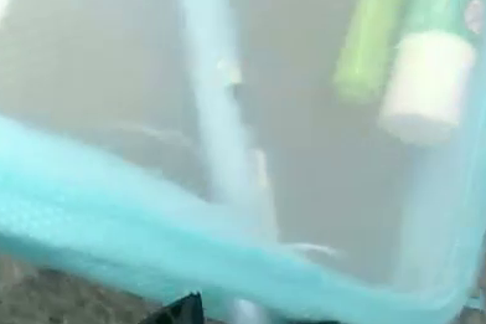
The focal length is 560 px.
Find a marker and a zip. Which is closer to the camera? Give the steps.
Marker: pixel (372, 16), depth ≈ 17.7 cm
Zip: pixel (132, 229), depth ≈ 11.8 cm
Depths: 11.8 < 17.7
Answer: zip
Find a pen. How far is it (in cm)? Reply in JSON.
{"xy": [218, 153], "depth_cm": 16.5}
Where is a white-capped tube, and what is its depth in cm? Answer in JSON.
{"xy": [434, 54], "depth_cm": 17.6}
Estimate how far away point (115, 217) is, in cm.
11.7
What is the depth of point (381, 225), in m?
0.181
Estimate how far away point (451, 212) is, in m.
0.170
